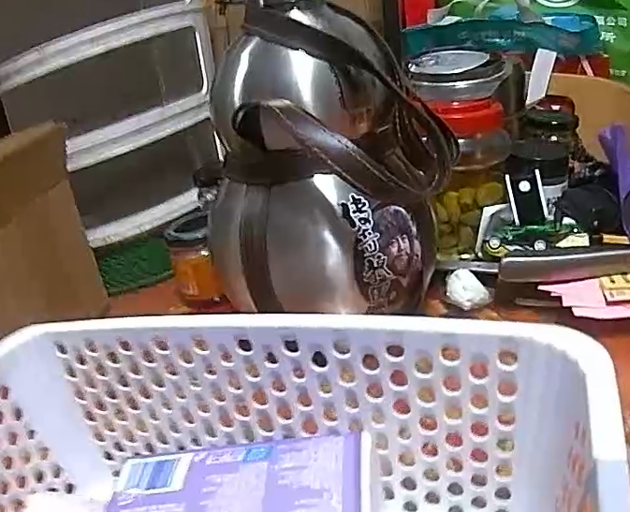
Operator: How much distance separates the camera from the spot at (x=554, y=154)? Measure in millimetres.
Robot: 507
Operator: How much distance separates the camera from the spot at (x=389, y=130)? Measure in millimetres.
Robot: 335
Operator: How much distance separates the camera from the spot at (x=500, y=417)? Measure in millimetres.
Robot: 228
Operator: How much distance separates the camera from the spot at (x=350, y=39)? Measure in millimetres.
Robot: 329
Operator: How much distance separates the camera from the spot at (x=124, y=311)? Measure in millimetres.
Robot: 564
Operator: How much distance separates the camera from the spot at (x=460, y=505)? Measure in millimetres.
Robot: 253
